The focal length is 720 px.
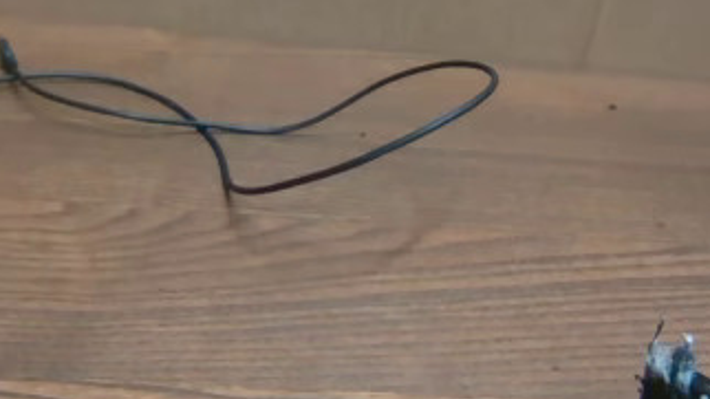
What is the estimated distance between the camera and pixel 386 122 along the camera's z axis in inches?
20.33

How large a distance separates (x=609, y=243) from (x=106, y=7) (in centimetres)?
42.9

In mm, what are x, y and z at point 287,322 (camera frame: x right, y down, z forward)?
(-32, 57, 342)

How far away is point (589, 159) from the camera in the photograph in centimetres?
51.8

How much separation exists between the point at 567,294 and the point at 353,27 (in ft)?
1.047

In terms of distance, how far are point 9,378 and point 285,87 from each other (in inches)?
12.18

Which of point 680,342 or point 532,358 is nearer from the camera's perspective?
point 532,358

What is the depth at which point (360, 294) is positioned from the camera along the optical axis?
0.365 meters

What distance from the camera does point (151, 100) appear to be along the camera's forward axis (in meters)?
0.493

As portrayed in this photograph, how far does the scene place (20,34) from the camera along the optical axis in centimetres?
55.0

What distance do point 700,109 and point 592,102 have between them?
3.93 inches

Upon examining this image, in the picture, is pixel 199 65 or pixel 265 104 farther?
pixel 199 65

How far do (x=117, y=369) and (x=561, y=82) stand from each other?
45.7 cm

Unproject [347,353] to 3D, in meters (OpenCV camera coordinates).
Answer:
(-0.004, 0.069, 0.332)

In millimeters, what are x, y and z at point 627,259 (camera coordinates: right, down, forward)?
(155, 33, 426)

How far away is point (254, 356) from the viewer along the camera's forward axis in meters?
0.322

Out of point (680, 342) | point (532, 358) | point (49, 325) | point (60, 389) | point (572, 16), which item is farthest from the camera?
point (572, 16)

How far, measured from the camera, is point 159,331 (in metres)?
0.323

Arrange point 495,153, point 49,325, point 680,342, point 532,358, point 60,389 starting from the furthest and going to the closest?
point 495,153 > point 680,342 > point 532,358 > point 49,325 > point 60,389

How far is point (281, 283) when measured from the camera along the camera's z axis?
1.187ft

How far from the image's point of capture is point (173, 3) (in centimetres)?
58.4

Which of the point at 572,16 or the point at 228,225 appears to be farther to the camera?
the point at 572,16

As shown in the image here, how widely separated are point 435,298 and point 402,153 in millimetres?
139
